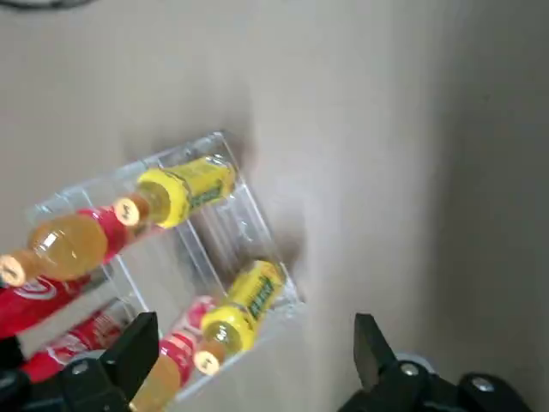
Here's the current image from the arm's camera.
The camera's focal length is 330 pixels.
Input: distance camera pixel 140,342
In mm, please. Roughly is fine. Digits only.
Output: 122
Input: Tell me the distance from the viewpoint to pixel 220,327. In mm, please. Roughly is fine. Digits only.
Output: 387
Input: Are the camera and pixel 381,356 less than 80 millimeters apart?
Output: No
Input: So how far away from us is pixel 334,65 in this picture? In mm, please. Roughly is fine. Digits only.
Output: 449
Input: What's the depth to pixel 141,107? In mm, please. Roughly is fine. Digits only.
Output: 545
Input: I'd like the distance from the camera to pixel 307,209. In mm, please. Roughly is fine. Digits only.
Output: 512
Input: I want to know how far pixel 271,267 is from the camera. In mm, please. Roughly is fine. Digits only.
Output: 530
Input: what is distance between pixel 334,65 and pixel 220,327
In mm, please. Roughly is fine. Digits only.
Output: 367
